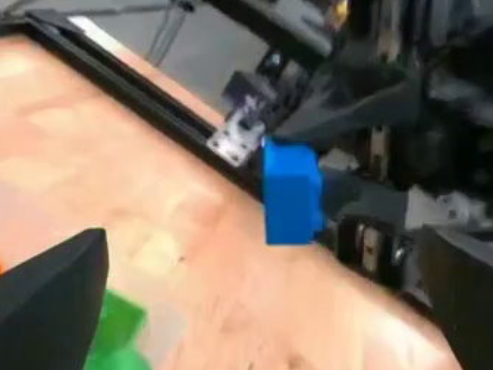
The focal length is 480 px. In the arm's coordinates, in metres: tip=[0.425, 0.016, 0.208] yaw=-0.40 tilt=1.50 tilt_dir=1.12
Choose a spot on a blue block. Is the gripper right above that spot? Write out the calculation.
Blue block: at (292, 182)
Spot straight below the gripper: below the image
Gap right in the image ≈ 0.033 m
Gap up in the image ≈ 0.083 m
Image right, in the arm's axes = (cos(yaw), sin(yaw)) = (cos(-0.40), sin(-0.40)) = (0.921, -0.389)
Image up, in the arm's axes = (-sin(yaw), cos(yaw)) = (0.389, 0.921)
Move = gap right × image right + gap up × image up = 0.033 × (0.921, -0.389) + 0.083 × (0.389, 0.921) = (0.063, 0.064) m
Goal = tip + move = (0.425, 0.016) + (0.063, 0.064) = (0.488, 0.080) m
Distance to move = √(0.063² + 0.064²) = 0.090 m
Lined up (within 0.02 m)? 0.090 ≥ 0.02, so no
